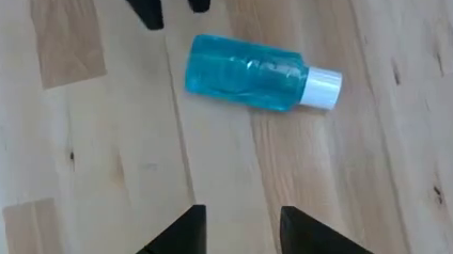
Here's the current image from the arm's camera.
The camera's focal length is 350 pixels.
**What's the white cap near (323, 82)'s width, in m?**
~0.019 meters

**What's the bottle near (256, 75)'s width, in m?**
~0.035 meters

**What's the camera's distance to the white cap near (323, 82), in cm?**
~19.6 centimeters

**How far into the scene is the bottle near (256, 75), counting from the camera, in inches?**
~7.9 inches

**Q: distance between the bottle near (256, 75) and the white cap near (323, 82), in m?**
~0.038 meters

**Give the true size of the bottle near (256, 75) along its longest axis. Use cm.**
~8.9 centimeters

